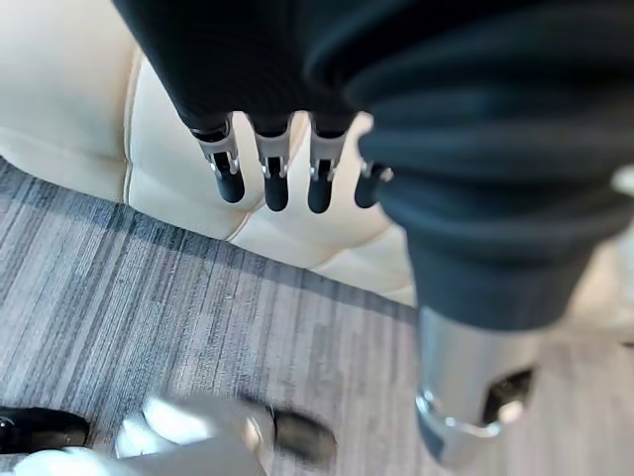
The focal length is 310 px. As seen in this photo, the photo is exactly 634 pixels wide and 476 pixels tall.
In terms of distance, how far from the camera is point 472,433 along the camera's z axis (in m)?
0.099

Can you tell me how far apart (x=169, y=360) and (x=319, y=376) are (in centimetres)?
31.7

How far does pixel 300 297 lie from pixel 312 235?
21.7 cm

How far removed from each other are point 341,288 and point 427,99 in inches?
29.86

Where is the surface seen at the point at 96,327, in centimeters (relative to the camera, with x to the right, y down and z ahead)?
(-40.2, 12.6, 55.5)

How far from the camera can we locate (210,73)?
73 mm

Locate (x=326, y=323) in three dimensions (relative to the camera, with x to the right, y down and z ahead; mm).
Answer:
(8, 163, 755)

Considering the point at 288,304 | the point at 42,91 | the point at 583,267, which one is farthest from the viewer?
the point at 288,304

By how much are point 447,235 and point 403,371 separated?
2.765ft

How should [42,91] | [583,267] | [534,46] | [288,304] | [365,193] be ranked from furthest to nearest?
[288,304] > [42,91] > [365,193] > [583,267] > [534,46]

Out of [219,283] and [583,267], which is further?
[219,283]

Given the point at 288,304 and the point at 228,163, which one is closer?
the point at 228,163

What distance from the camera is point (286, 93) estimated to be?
0.079 meters

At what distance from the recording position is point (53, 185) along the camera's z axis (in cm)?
58.0

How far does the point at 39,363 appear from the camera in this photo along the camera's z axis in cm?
51.1

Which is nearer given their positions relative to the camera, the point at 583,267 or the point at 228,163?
the point at 583,267

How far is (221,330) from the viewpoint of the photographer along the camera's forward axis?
64.0 centimetres

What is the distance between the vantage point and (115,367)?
55.1 cm

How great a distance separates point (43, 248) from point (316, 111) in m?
0.679

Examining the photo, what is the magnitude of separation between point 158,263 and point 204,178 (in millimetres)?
266

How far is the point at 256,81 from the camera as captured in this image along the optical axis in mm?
76

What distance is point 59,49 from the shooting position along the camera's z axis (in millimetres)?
291

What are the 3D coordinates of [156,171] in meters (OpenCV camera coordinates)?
(-0.240, -0.123, 0.448)
